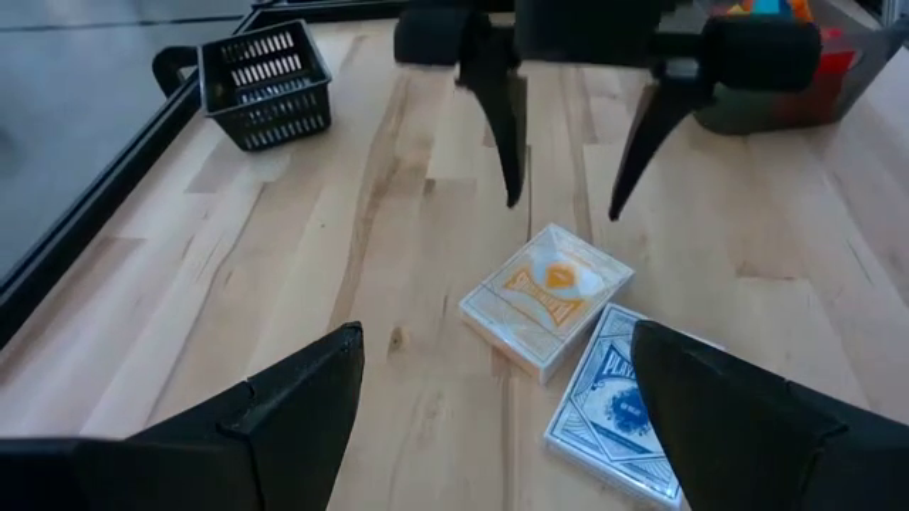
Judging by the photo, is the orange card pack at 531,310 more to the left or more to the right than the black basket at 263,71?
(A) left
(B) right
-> B
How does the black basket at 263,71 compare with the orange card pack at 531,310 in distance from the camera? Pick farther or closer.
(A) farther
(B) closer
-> A
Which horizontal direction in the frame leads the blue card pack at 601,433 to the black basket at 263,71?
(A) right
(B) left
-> B
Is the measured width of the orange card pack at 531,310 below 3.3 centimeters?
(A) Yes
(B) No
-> B
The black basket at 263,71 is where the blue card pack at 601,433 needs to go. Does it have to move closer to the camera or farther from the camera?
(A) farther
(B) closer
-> A
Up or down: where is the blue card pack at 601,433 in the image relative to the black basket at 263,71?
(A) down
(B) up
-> A
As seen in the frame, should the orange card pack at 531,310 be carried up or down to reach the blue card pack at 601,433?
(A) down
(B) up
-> A
